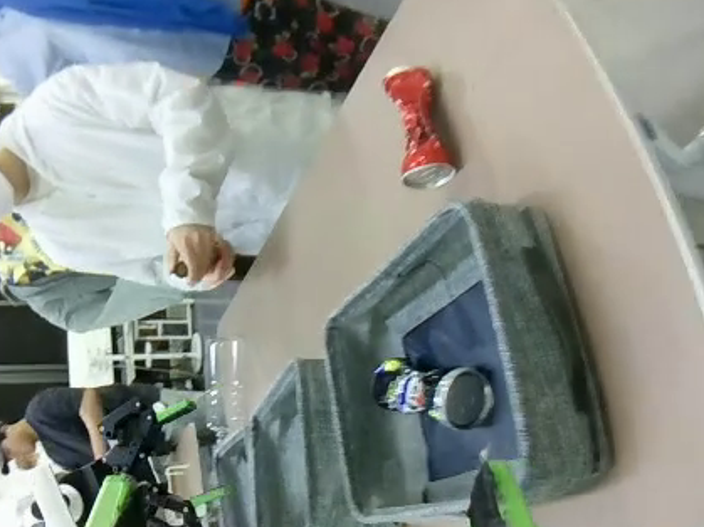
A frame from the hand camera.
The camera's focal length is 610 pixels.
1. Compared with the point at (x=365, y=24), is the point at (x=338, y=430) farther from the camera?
No
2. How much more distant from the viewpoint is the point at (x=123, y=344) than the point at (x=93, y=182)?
Approximately 3.79 m
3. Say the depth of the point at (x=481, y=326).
Approximately 0.54 m
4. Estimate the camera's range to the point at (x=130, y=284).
Approximately 1.65 m
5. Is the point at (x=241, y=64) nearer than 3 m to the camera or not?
Yes
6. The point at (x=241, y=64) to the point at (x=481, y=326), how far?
Approximately 1.07 m
